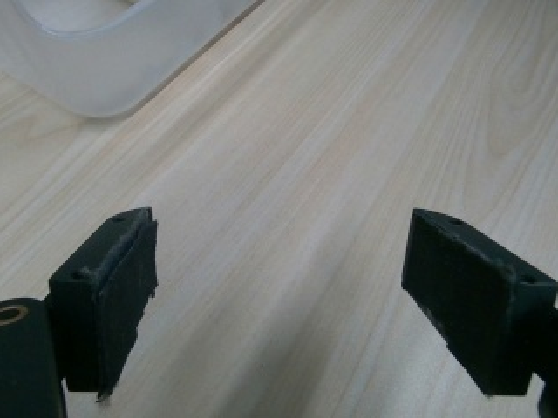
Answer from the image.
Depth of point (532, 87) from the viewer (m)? 0.213 metres
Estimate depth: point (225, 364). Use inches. 4.9 inches
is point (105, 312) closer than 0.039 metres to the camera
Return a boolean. false
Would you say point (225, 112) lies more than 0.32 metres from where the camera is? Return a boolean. false
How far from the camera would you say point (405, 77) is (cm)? 20.7 centimetres
